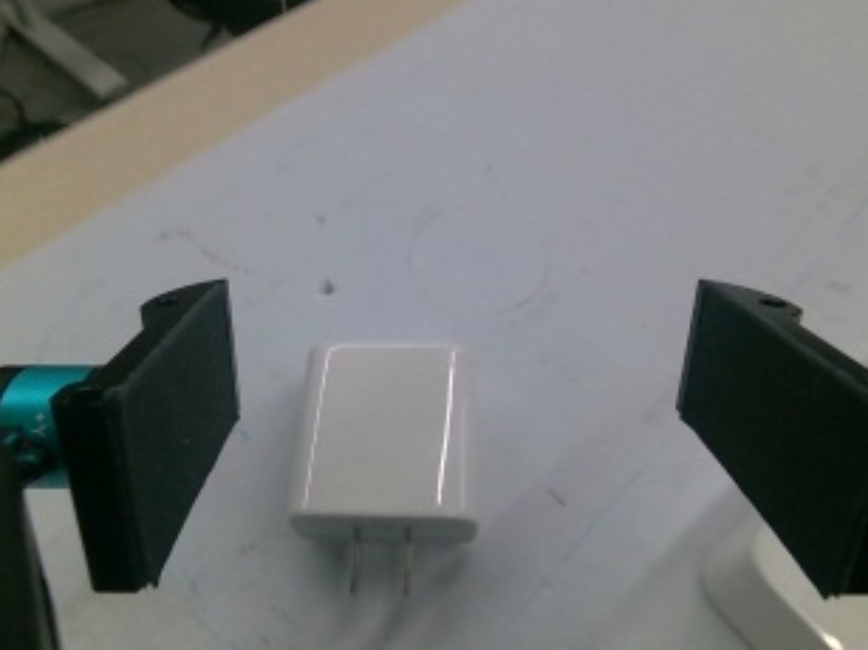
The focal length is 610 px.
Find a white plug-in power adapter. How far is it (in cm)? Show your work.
Position in the image: (380, 487)
Opposite edges: (298, 470), (467, 470)
Span in the image = 467 - 298 = 169 px
Actual span: about 4.1 cm
Distance from the camera = focal length * actual span / span in the image = 610 * 4.1 / 169 = 14.8 cm
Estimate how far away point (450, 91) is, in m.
0.273
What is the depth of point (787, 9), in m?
0.304
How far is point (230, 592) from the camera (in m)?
0.157
